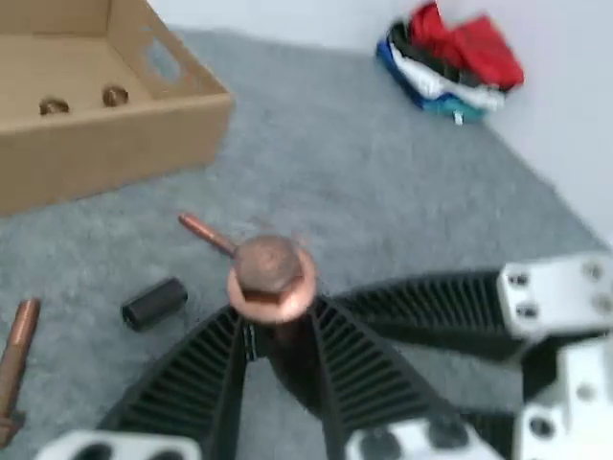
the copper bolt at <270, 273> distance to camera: 3.9 inches
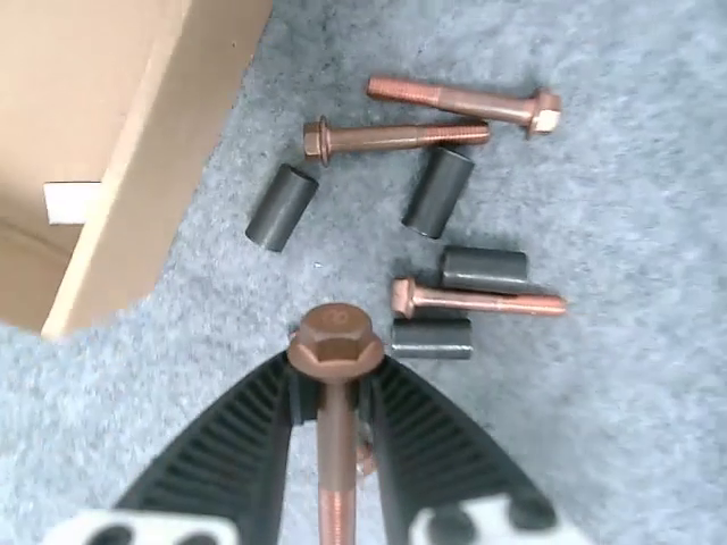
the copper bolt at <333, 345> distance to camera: 4.5 inches
